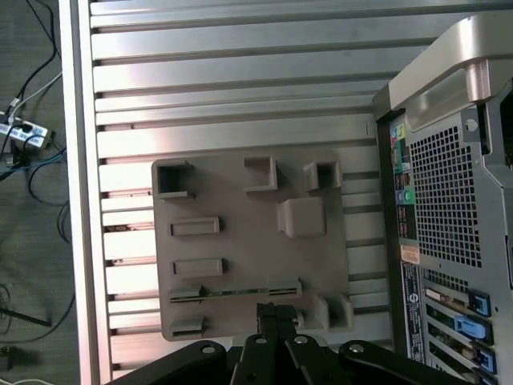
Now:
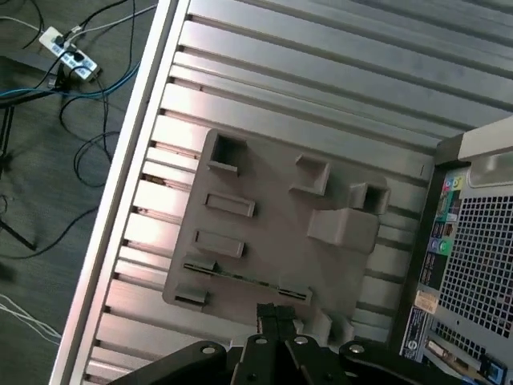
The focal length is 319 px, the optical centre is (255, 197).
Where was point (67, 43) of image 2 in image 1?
[11, 118]
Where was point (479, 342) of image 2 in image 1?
[463, 277]
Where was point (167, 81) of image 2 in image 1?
[97, 130]
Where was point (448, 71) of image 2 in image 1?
[359, 28]
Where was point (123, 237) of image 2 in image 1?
[107, 293]
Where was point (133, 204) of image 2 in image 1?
[105, 258]
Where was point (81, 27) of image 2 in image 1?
[19, 99]
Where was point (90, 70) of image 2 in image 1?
[43, 137]
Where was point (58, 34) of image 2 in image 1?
[0, 113]
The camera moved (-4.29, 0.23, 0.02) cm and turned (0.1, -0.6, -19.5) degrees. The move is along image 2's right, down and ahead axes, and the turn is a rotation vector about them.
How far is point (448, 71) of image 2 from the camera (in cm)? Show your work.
In image 1: (359, 28)
Lens distortion: small
With the camera's turn undone = (359, 28) rotated by (-0.1, 0.6, 19.5) degrees = (413, 73)
Disparity in x = 413 - 448 = -35 px
Pixels from centre = 413 - 255 = 158 px
Depth = (focal length * move right - pixels from centre * move ahead) / disparity = (319 * (-4.29) - 158 * 0.02) / (-35) = (-1368.51 - 3.16) / (-35) = -1371.67 / (-35) = 39.2 cm
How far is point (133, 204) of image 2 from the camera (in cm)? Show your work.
In image 1: (105, 258)
Lens distortion: small
With the camera's turn undone = (105, 258) rotated by (-0.1, 0.6, 19.5) degrees = (97, 205)
Disparity in x = 97 - 133 = -36 px
Pixels from centre = 97 - 255 = -158 px
Depth = (focal length * move right - pixels from centre * move ahead) / disparity = (319 * (-4.29) - (-158) * 0.02) / (-36) = (-1368.51 - (-3.16)) / (-36) = -1365.35 / (-36) = 37.9 cm
